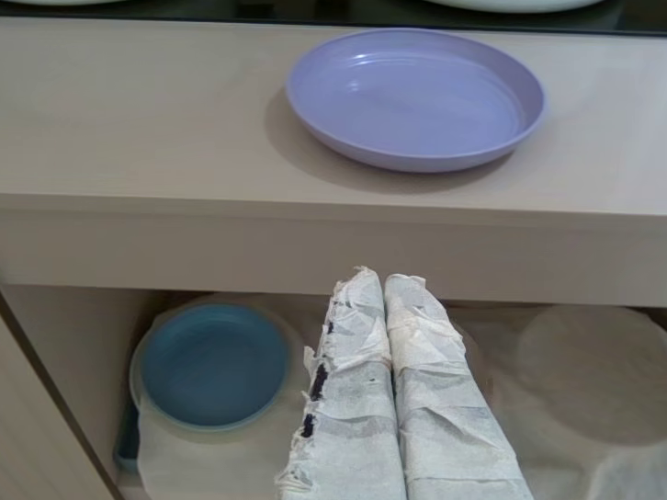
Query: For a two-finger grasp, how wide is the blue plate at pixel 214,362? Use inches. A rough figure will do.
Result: Best guess: 8 in.
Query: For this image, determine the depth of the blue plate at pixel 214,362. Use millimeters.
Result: About 832 mm.
